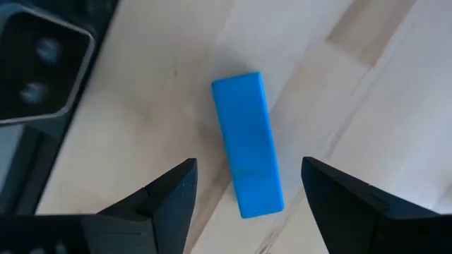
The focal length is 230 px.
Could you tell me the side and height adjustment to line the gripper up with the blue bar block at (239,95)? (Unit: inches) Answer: left 0.3; up 1.2
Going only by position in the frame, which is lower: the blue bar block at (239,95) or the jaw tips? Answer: the jaw tips
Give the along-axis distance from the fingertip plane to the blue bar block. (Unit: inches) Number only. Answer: 0.5
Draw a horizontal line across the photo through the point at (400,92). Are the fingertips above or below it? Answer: below
